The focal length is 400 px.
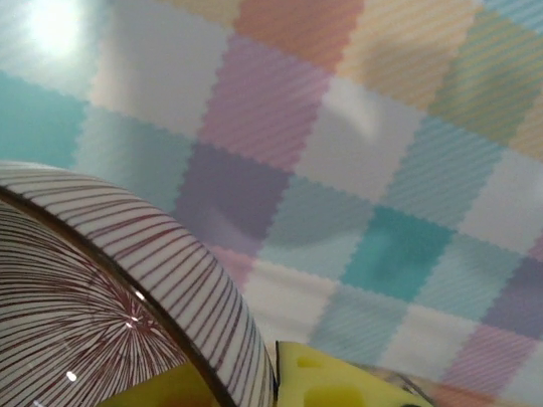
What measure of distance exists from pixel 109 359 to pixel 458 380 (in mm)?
462

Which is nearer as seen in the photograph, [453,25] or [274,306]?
[453,25]

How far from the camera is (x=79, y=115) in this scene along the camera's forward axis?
305mm

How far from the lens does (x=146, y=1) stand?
284 millimetres

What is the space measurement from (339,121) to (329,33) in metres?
0.068

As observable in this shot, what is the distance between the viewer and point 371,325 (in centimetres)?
42.0

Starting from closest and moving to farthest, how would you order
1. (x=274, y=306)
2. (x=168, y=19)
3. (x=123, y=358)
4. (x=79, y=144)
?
1. (x=123, y=358)
2. (x=168, y=19)
3. (x=79, y=144)
4. (x=274, y=306)

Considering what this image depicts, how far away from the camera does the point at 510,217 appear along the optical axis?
1.290 feet

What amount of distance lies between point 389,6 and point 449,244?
0.227 m

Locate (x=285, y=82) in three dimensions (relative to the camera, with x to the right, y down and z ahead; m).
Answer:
(0.010, -0.096, 0.319)

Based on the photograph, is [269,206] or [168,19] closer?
[168,19]

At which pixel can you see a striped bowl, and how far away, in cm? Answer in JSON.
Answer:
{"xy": [86, 315], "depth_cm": 12.8}

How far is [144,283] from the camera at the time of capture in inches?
2.03

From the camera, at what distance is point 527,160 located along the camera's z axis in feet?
1.225

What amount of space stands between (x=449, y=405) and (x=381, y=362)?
0.122 meters

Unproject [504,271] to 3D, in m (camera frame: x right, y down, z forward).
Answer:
(0.241, 0.071, 0.417)

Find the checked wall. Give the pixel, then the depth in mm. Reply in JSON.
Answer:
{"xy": [338, 174], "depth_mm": 354}

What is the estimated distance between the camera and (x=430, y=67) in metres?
0.331

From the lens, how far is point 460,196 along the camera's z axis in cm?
37.8
